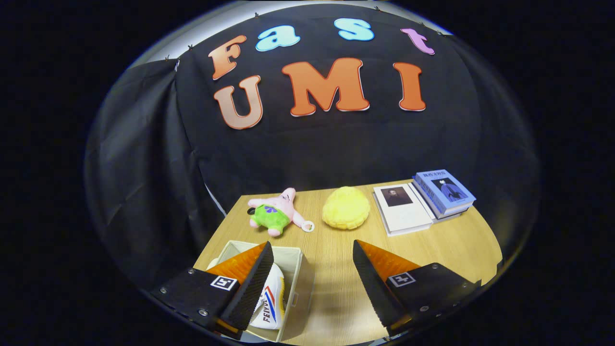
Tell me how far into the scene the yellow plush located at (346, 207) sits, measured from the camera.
about 46.5 cm

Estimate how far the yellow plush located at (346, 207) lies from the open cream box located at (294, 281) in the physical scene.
about 30.5 cm

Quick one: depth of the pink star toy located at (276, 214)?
about 49.3 cm

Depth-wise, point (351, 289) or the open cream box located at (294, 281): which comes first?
the open cream box located at (294, 281)

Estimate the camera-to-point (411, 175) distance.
about 76.5 cm

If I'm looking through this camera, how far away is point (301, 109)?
about 65.9 cm

